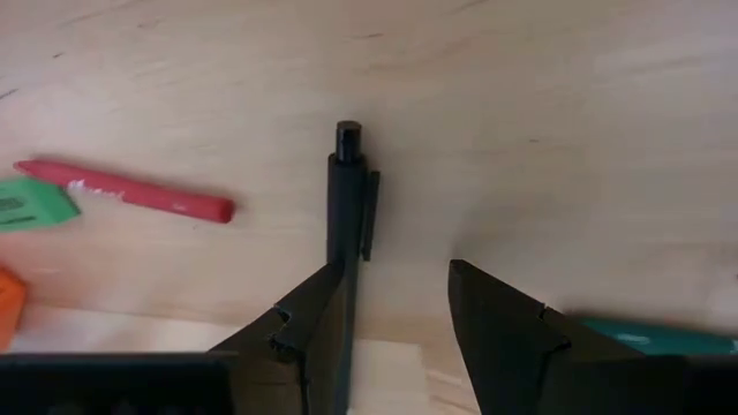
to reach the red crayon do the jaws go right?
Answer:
No.
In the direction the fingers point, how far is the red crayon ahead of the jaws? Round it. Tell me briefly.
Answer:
Estimated 1 inch.
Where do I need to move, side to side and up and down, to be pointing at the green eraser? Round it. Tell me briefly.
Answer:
6 inches left and 0 inches up should do it.
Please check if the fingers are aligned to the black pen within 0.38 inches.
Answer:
No.
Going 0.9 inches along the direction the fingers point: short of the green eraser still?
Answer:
Yes.
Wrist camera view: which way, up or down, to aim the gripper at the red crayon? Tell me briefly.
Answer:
Shift up, then it points at the red crayon.
